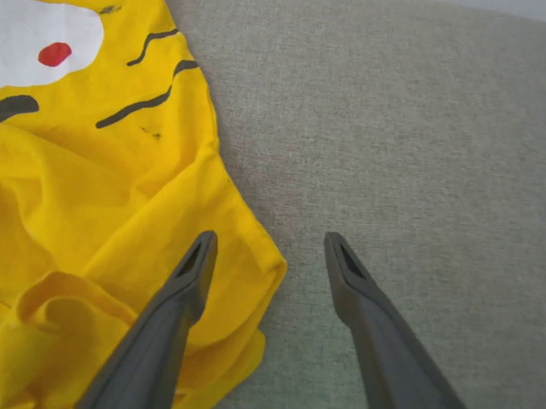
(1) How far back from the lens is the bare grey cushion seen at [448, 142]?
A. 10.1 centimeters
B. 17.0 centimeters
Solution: B
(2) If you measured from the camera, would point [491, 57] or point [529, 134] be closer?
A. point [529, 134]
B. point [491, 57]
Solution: A
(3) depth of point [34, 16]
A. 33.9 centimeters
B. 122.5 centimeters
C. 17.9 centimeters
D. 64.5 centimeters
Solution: C
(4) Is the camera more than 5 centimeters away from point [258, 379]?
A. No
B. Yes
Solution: B
